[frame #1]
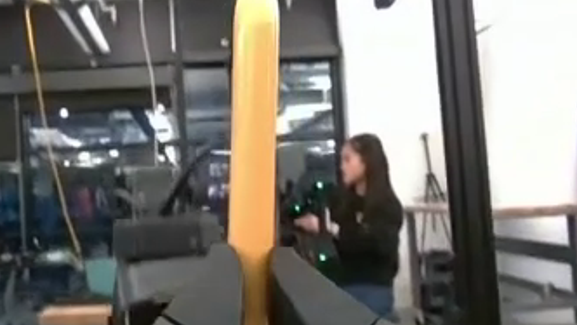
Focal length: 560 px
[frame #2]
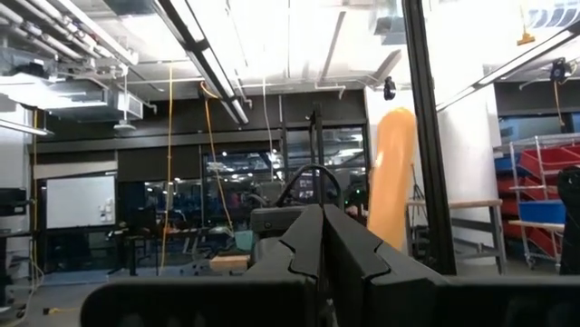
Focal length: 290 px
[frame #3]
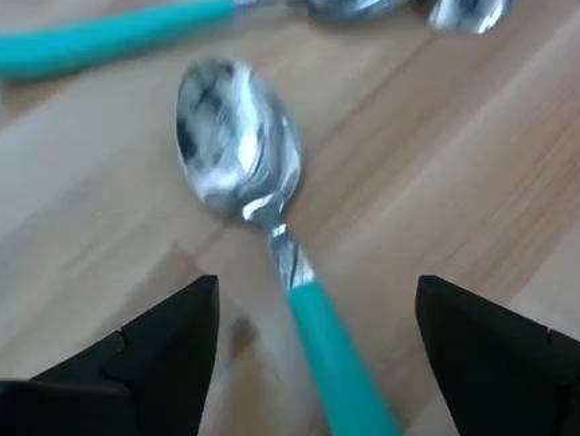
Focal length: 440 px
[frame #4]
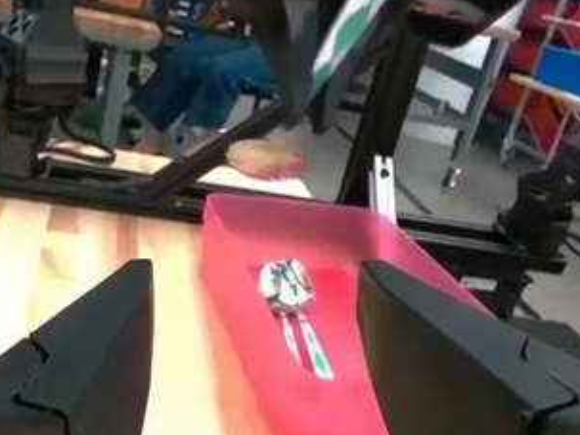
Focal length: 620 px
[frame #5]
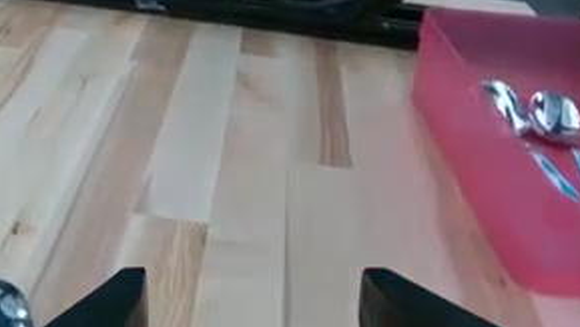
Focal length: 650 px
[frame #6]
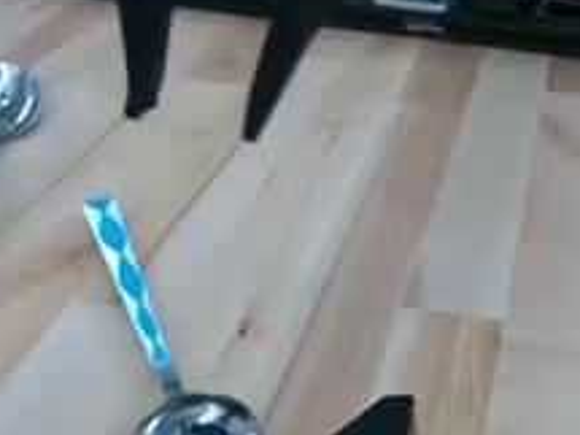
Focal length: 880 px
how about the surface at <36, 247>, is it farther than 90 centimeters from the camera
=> no
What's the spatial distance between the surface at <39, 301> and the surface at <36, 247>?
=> 4 centimeters
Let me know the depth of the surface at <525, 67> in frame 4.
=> 456 centimeters
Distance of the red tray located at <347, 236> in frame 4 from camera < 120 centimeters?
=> yes
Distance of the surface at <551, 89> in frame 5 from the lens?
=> 58 centimeters
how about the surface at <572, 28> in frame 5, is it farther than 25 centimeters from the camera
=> yes
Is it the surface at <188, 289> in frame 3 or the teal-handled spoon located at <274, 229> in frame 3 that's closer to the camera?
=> the surface at <188, 289> in frame 3
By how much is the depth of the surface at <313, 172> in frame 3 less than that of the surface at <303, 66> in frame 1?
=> 519 centimeters
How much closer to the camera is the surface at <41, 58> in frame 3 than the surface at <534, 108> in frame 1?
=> 417 centimeters
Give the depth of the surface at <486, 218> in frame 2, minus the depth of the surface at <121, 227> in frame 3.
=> 351 centimeters
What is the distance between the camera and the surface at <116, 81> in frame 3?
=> 18 centimeters
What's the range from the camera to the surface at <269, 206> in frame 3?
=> 14 centimeters
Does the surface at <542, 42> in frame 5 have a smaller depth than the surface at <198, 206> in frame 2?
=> yes
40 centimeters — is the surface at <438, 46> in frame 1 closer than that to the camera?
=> no
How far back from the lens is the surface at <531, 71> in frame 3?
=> 16 centimeters
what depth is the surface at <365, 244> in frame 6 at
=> 41 centimeters
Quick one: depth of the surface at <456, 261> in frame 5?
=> 38 centimeters
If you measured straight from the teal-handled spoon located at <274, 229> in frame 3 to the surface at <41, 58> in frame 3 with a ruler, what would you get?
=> 12 centimeters
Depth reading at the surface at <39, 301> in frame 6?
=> 38 centimeters
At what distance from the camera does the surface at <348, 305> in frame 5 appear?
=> 33 centimeters
